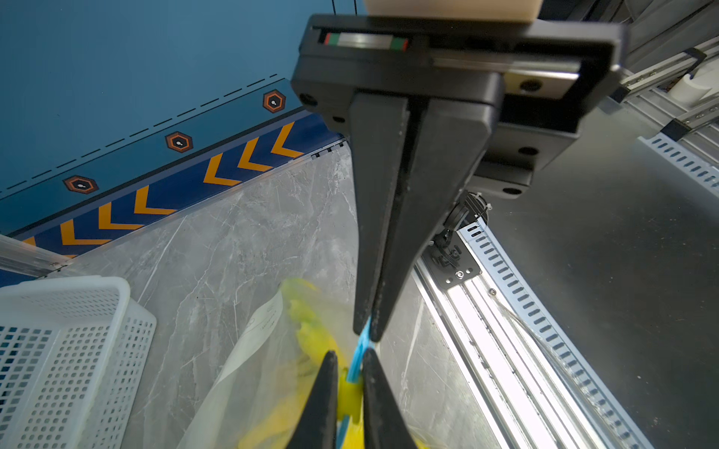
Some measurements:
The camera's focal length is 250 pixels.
> what's the gap in depth from point 600,333 to point 251,173
Answer in centimeters.
Just about 27.0cm.
> Need depth of point 93,280 from the camera. Answer in centimeters.
Point 93,280 sits about 37.1cm away.
> Is point 537,364 in front of point 530,249, as seen from the camera?
yes
